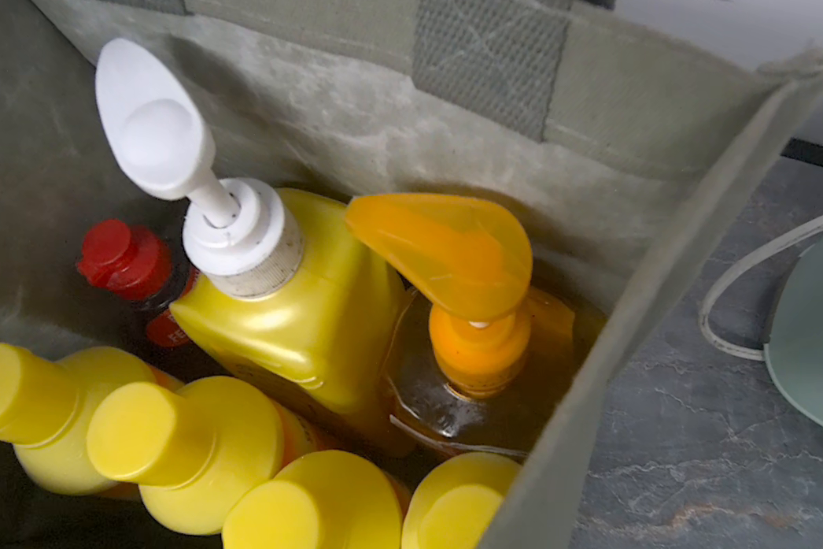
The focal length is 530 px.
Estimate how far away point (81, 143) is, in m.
0.20
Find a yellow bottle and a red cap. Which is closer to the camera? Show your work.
Yellow bottle: pixel (316, 527), depth: about 14.3 cm
Red cap: pixel (127, 257), depth: about 21.8 cm
Compare the depths: 14.3 < 21.8
Answer: yellow bottle
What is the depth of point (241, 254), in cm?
17.2
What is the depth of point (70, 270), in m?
0.21
